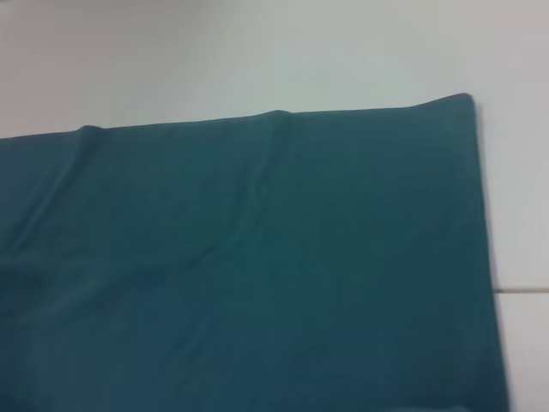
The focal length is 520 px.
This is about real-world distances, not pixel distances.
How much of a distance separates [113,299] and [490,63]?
14.75 inches

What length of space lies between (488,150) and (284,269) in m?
0.179

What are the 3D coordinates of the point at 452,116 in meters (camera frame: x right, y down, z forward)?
(0.140, -0.075, 0.423)

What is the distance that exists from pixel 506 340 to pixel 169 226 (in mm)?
241

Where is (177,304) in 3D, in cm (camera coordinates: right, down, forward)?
(-6.6, 6.2, 33.7)

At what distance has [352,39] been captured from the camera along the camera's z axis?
55.3 cm

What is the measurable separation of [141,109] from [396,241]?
31.2cm

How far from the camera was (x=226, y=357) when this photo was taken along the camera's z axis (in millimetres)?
301

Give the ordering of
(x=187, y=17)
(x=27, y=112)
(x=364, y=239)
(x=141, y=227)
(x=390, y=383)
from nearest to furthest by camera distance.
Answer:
(x=390, y=383) < (x=364, y=239) < (x=141, y=227) < (x=27, y=112) < (x=187, y=17)

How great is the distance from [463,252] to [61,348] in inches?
10.18

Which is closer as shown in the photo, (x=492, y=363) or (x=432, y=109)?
(x=492, y=363)

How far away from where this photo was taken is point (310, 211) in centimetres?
37.5

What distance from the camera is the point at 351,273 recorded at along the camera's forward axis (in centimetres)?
32.8

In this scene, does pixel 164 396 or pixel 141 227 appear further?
pixel 141 227

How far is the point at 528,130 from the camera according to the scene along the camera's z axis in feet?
1.293

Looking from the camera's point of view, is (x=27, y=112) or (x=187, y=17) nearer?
(x=27, y=112)

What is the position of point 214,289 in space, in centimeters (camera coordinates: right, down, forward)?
(-4.2, 5.3, 34.0)

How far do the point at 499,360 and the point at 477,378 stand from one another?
0.62 inches

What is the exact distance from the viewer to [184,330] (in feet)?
1.051

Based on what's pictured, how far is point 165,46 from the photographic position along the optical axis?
2.061 ft

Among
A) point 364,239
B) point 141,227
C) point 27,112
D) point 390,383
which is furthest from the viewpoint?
point 27,112

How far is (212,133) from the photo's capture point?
47.3cm

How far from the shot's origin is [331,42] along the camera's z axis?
1.822 ft
